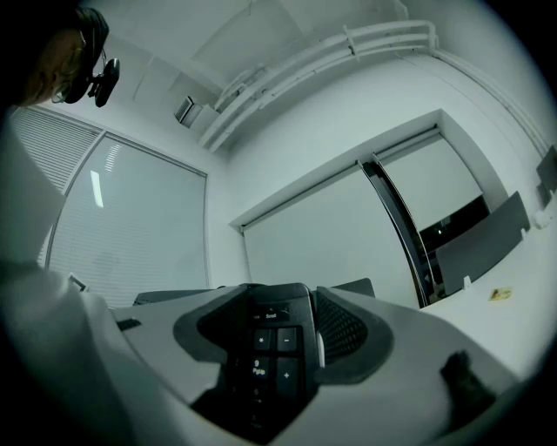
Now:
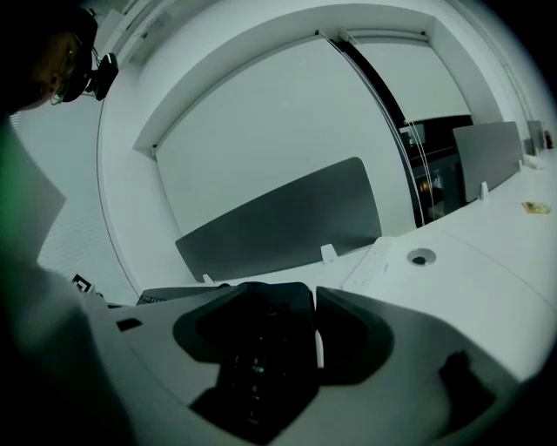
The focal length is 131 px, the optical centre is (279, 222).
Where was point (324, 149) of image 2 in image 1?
[340, 235]
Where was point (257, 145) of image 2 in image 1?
[288, 222]
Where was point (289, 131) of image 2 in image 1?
[316, 216]
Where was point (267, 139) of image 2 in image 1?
[298, 219]
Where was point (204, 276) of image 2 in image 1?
hidden
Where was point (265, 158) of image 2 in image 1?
[294, 234]
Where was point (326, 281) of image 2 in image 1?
hidden
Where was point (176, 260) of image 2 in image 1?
hidden
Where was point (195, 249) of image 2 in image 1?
hidden
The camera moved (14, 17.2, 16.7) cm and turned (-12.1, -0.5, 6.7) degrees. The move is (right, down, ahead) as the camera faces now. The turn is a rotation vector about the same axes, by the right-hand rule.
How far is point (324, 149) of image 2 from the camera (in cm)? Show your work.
Same point in image 1: (340, 235)
Lens distortion: too large to triangulate
Depth by eye ≈ 44.6 cm
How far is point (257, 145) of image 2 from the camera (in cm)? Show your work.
Same point in image 1: (288, 222)
Lens distortion: too large to triangulate
Depth by eye ≈ 50.3 cm
